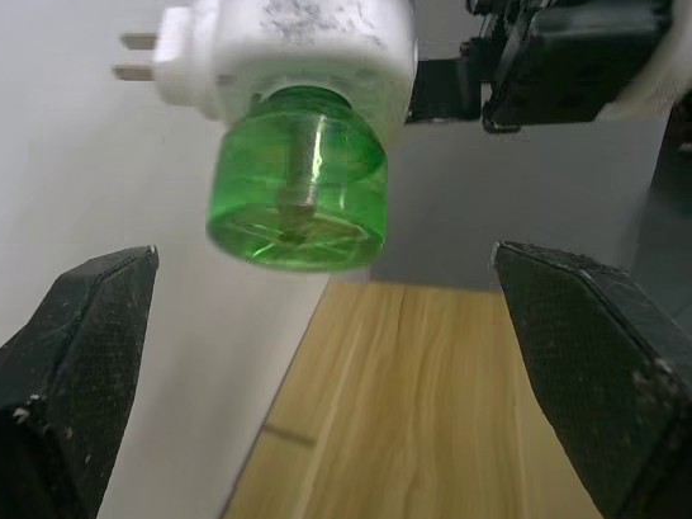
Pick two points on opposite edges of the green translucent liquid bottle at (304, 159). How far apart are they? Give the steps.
Real span ≈ 4.3 cm
Edges: (290, 269), (314, 88)
Span in pixels = √((314 − 290)² + (269 − 88)²) = 183 px
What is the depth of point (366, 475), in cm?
39.7
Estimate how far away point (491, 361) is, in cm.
49.3
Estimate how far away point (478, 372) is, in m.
0.48
